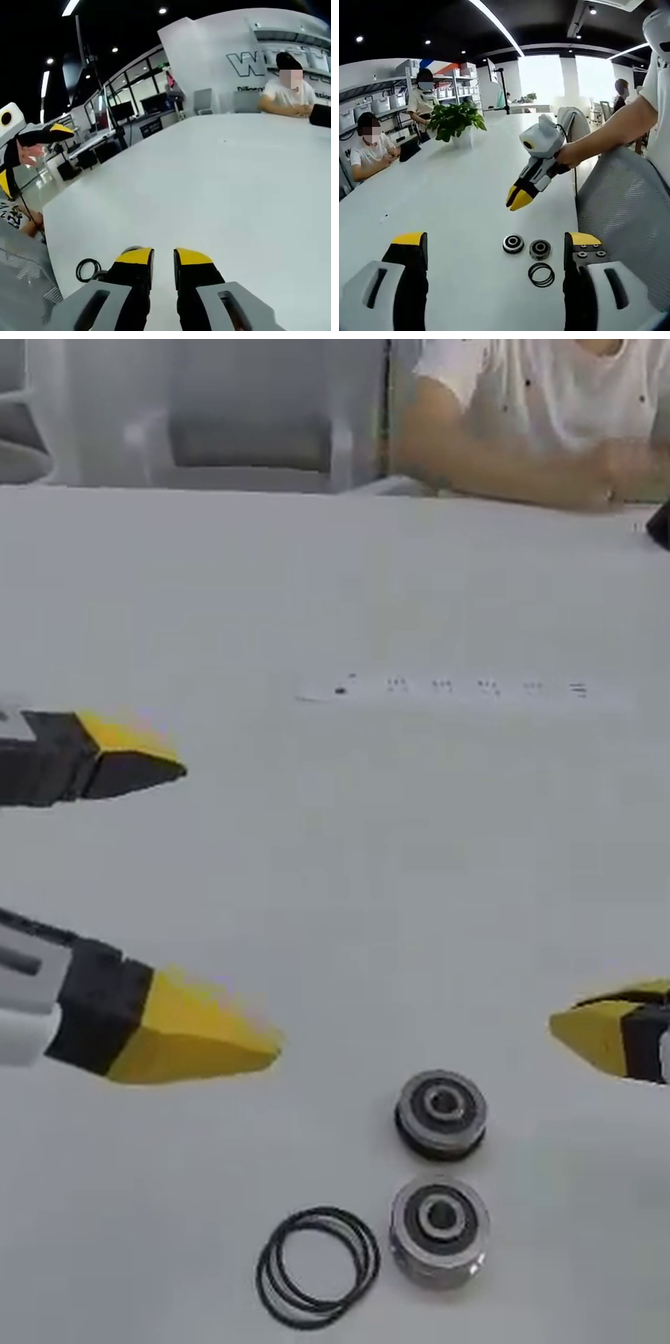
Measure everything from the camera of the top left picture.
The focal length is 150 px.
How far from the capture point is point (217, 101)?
2.153m

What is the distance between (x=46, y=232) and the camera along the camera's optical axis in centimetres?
26.7

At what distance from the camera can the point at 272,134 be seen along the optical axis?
0.435 metres

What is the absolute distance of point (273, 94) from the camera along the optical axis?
710 millimetres

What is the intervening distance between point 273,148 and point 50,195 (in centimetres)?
389.4

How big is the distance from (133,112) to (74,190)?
9.208ft

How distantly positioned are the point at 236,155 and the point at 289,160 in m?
0.151

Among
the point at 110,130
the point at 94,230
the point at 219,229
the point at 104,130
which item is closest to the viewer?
the point at 219,229

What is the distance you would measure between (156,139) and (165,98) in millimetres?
2715

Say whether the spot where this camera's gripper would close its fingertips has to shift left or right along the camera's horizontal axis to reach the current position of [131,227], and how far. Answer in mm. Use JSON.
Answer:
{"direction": "left", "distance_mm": 61}

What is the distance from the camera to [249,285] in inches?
3.80

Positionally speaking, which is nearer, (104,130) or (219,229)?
(219,229)

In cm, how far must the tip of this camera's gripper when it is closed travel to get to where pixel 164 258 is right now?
6.8

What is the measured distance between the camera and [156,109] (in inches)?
107.91

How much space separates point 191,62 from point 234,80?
783mm

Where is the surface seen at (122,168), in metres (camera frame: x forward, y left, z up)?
(0.508, 0.155, -0.010)

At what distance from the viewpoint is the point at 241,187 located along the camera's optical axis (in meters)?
0.248

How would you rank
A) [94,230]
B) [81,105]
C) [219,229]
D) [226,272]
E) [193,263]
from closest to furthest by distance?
1. [193,263]
2. [226,272]
3. [219,229]
4. [94,230]
5. [81,105]

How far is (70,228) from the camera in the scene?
265mm

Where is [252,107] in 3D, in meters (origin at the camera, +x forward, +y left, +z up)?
(1.935, -1.409, 0.977)

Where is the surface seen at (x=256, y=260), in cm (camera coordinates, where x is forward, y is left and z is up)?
(12.1, -11.0, -11.0)

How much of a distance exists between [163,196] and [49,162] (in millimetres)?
4050

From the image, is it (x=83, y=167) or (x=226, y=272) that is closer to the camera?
(x=226, y=272)

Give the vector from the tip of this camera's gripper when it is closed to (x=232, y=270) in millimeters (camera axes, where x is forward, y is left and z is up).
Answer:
(2, -75, -47)

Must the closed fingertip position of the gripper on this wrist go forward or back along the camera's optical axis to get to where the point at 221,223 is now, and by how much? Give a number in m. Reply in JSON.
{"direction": "forward", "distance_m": 0.072}

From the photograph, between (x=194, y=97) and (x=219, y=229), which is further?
(x=194, y=97)

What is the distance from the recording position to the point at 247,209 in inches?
7.77
